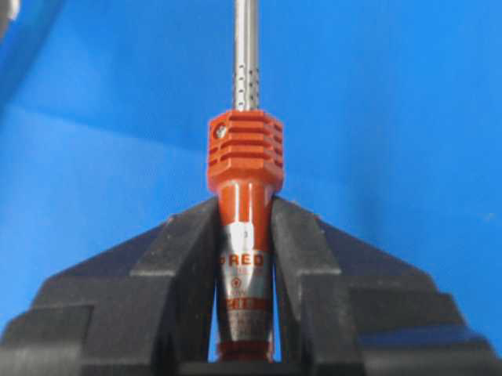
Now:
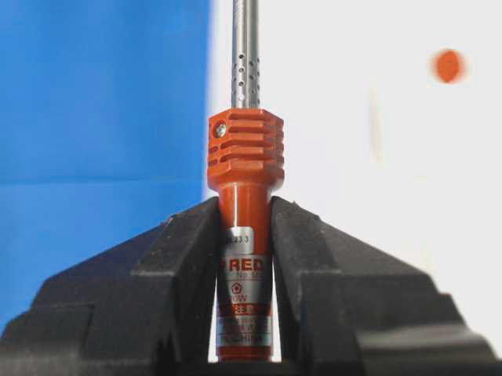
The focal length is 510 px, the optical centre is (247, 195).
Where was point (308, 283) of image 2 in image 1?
on the gripper
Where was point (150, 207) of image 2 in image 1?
[478, 220]
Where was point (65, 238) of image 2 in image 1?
[368, 228]
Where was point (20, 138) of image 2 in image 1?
[339, 110]
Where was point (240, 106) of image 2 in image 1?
moved
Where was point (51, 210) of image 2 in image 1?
[358, 193]
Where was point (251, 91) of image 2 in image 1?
moved
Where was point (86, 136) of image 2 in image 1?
[415, 126]
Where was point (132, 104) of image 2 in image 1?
[477, 106]
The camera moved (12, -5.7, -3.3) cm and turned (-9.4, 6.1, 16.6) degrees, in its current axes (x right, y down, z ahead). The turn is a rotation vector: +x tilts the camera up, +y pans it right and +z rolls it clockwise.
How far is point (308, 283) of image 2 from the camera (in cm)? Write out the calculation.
Same point in image 1: it moves with the camera, so can't triangulate
Depth by eye ≈ 7.9 cm
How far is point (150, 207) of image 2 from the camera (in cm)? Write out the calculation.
Same point in image 1: (478, 220)
Lens distortion: small
Corrected for the turn = (478, 220) rotated by (9.4, -6.1, -16.6) degrees = (405, 80)
Disparity in x = 405 - 150 = 255 px
Pixels from centre = 405 - 247 = 158 px
Depth = (focal length × move right - pixels from centre × move ahead) / disparity = (510 × 12 - 158 × (-3.3)) / 255 = (6120 - (-521.4)) / 255 = 6641.4 / 255 = 26.0 cm
